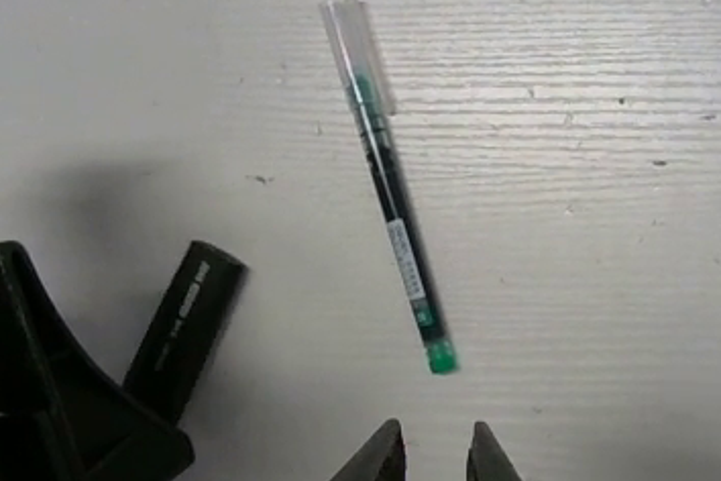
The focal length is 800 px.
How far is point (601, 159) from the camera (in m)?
0.28
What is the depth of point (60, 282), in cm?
33.8
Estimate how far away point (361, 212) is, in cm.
30.3
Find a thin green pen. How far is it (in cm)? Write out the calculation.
Position in the image: (349, 27)
Edge pixels: (340, 0), (451, 371)
Span in the image = √((451 - 340)² + (371 - 0)²) = 387 px
Actual span ≈ 14.3 cm
Depth = focal length × actual span / span in the image = 800 × 14.3 / 387 = 29.6 cm
